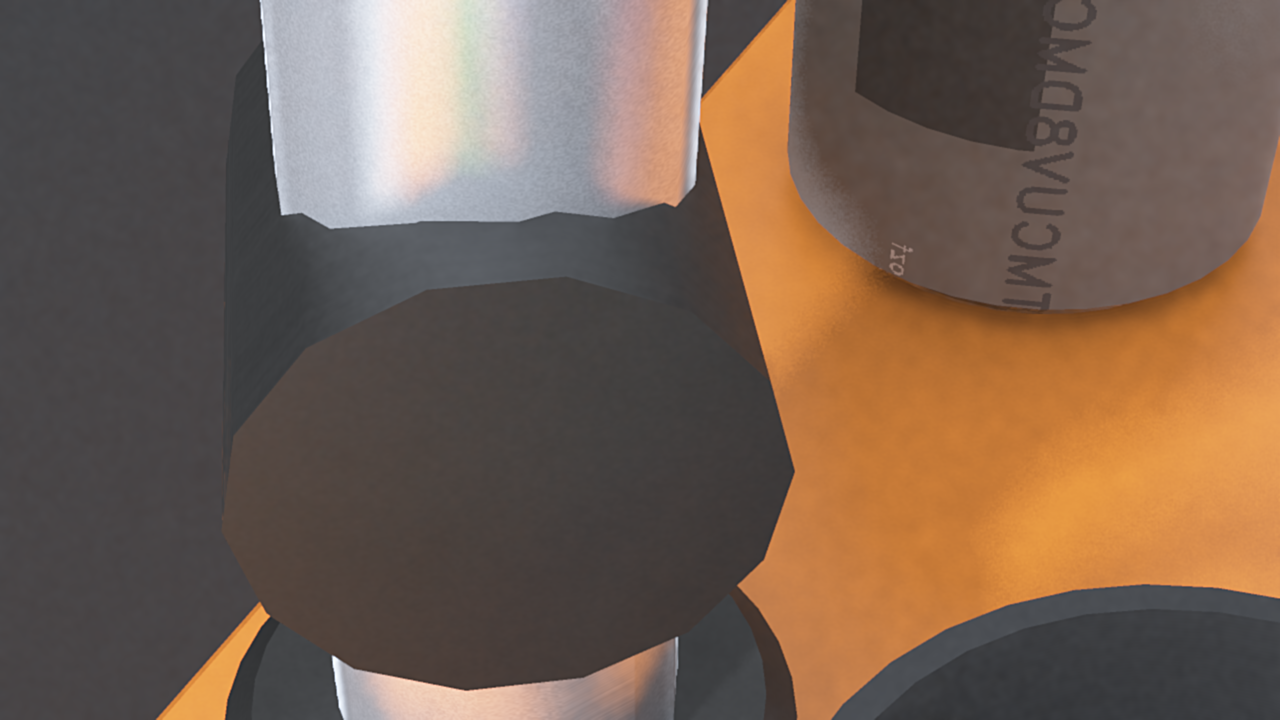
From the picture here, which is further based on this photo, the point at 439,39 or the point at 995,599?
the point at 995,599

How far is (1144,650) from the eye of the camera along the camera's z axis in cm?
19.5

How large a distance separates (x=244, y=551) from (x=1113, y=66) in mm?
183

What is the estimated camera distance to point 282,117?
0.20 m

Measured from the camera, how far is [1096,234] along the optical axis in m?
0.36

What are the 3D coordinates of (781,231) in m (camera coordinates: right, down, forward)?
(0.026, -0.023, 0.392)

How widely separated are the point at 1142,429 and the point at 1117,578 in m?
0.04

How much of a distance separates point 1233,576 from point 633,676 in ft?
0.41

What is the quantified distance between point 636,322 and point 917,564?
149mm

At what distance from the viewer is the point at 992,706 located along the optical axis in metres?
0.20

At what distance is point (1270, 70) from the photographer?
350mm

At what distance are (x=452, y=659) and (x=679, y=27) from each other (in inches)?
2.71

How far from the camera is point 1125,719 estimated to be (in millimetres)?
202

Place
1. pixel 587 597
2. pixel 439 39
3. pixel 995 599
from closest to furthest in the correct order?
pixel 439 39 < pixel 587 597 < pixel 995 599

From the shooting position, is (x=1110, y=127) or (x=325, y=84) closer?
(x=325, y=84)

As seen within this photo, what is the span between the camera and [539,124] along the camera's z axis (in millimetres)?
187

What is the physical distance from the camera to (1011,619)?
191 millimetres

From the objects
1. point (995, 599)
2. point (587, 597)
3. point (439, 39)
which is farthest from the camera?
point (995, 599)

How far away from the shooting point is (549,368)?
19.4 centimetres

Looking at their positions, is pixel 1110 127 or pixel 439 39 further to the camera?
pixel 1110 127

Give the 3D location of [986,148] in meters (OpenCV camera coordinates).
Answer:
(0.056, -0.034, 0.348)

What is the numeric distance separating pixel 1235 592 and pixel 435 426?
0.241 ft

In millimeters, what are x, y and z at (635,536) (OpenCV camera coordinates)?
(0, 17, 210)
